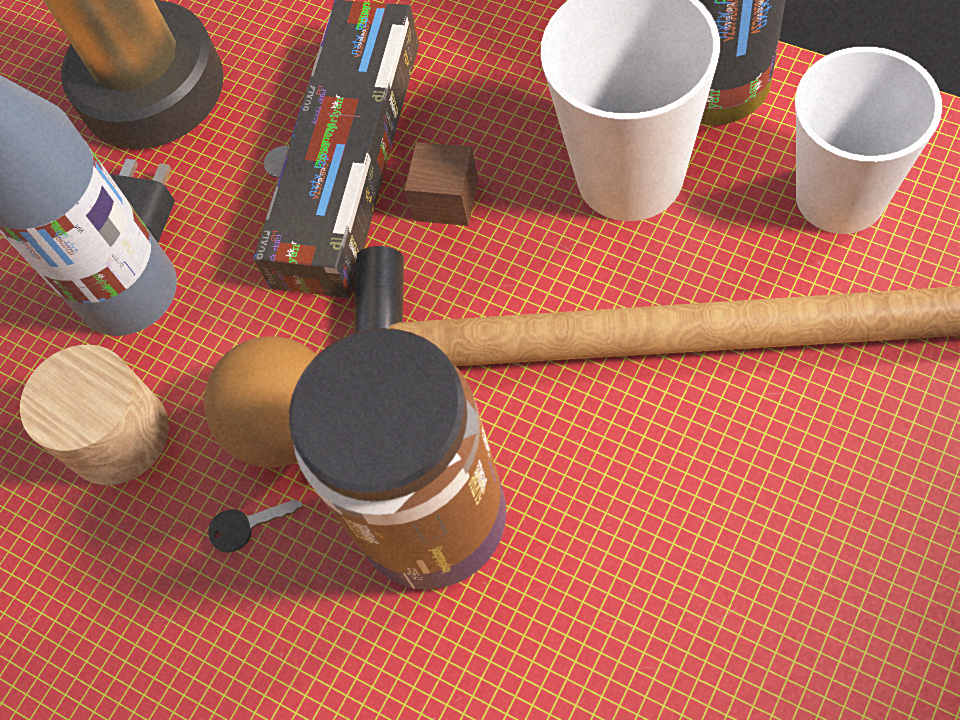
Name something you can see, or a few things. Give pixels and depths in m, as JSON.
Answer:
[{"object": "jar", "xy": [400, 456], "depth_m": 0.447}, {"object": "key", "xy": [243, 525], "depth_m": 0.596}]

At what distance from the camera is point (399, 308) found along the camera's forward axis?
62.2 cm

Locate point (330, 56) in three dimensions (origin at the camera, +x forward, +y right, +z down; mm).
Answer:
(680, -88, -178)

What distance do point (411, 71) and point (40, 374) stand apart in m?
0.285

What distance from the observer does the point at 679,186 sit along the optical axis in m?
0.640

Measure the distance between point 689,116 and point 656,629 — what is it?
0.247 m

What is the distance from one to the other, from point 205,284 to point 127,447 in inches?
4.57

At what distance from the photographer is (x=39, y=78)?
747mm

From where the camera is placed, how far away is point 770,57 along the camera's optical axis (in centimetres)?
63.6

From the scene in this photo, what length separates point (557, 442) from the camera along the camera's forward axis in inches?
23.55

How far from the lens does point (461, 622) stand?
564 millimetres

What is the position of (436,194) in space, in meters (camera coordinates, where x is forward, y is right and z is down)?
(0.636, -0.024, -0.091)

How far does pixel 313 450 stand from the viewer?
453 millimetres

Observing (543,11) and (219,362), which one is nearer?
(219,362)

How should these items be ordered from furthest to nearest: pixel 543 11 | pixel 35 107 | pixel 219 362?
pixel 543 11
pixel 219 362
pixel 35 107

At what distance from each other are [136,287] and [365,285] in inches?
4.90

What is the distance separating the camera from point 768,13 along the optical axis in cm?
59.6

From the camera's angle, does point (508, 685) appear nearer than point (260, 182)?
Yes
